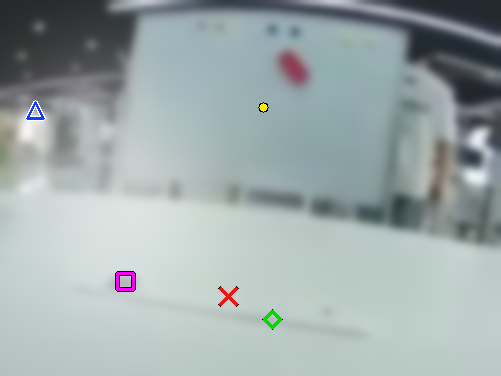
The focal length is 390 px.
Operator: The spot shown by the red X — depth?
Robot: 37.7 cm
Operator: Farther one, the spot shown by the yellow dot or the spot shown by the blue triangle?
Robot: The spot shown by the blue triangle
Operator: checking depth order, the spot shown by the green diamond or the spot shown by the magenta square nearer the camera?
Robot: The spot shown by the green diamond
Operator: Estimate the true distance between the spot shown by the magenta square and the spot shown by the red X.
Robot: 11.4 cm
